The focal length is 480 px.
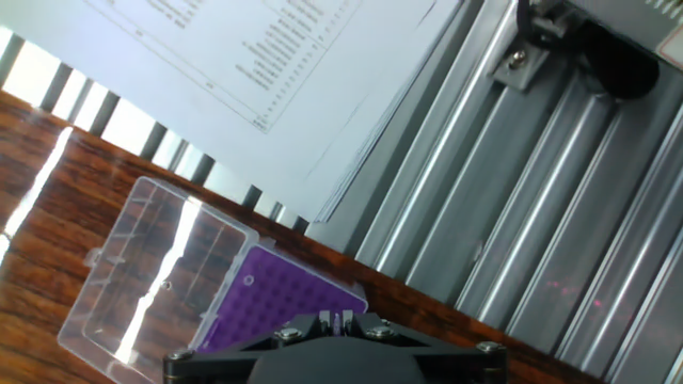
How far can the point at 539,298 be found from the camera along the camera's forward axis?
0.341 metres

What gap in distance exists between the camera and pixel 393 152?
0.341 meters

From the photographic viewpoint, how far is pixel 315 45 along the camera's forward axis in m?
0.339

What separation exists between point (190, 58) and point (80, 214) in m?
0.135

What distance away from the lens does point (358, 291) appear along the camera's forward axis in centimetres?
31.1

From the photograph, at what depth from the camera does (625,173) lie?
1.112 ft

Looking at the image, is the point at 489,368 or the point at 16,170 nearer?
the point at 489,368

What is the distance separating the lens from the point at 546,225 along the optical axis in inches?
13.43

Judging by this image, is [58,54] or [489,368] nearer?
[489,368]

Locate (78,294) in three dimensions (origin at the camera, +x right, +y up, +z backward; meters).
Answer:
(-0.179, -0.072, -0.325)

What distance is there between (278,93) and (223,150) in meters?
0.056

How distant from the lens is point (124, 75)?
340 millimetres

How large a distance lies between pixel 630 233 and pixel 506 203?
0.088 metres

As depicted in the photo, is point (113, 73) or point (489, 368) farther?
point (113, 73)

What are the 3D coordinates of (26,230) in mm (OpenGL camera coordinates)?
(-225, -31, -342)

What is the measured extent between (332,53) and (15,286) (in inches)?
10.95

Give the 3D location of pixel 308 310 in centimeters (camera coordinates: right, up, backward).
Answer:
(-2.2, -7.6, -29.6)

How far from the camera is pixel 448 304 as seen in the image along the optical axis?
0.342 m

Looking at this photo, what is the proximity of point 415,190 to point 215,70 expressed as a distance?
0.540 ft

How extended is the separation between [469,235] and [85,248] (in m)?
0.271

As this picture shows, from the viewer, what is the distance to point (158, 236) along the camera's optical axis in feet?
1.110
